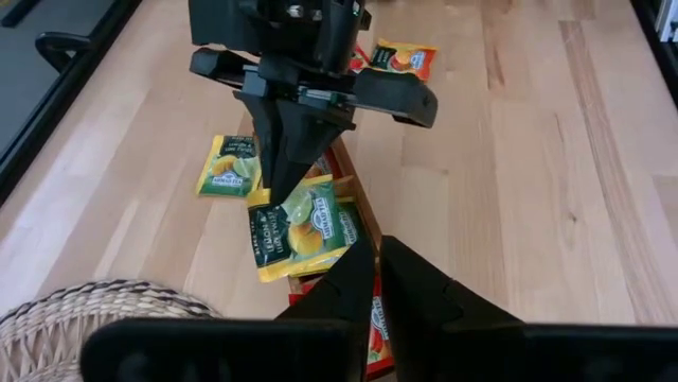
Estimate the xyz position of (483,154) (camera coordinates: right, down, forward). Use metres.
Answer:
(0.145, -0.042, 0.350)

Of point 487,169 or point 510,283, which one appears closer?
point 510,283

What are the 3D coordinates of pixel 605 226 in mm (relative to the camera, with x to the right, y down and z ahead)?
(234, 28, 301)

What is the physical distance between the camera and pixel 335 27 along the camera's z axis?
0.647 ft

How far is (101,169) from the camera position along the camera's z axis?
39.0 cm

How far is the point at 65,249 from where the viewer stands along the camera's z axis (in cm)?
34.2

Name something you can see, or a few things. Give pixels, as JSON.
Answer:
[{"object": "yellow sachet", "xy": [299, 225]}]

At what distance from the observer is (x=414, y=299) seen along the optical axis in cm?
6.9

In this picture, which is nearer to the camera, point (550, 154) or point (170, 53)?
point (550, 154)

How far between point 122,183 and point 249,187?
0.149 m

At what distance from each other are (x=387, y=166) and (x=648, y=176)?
0.246 meters

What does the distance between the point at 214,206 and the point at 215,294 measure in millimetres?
91

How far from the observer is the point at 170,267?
0.322 m

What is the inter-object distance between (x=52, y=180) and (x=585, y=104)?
60.0 cm

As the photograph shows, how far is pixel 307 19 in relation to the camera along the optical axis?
0.630 ft

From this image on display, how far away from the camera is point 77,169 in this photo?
39.3 centimetres

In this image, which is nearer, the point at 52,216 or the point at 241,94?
the point at 241,94

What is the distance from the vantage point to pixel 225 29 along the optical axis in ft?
0.575
